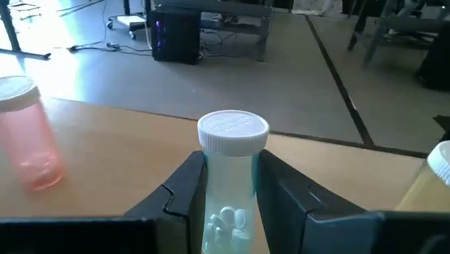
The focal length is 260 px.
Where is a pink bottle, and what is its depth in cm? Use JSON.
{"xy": [7, 95], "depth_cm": 12.2}
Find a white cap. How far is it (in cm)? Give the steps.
Pixel: (232, 130)
Edges: (198, 133), (267, 133)
Size in the image = 267 - 198 = 69 px
Physical size ≈ 2.5 cm
Depth = focal length · physical size / size in the image = 260 · 2.5 / 69 = 9.4 cm
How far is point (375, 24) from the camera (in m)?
3.148
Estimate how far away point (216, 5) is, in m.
2.670
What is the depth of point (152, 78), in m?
2.388
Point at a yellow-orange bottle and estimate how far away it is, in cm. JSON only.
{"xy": [433, 195], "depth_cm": 10.4}
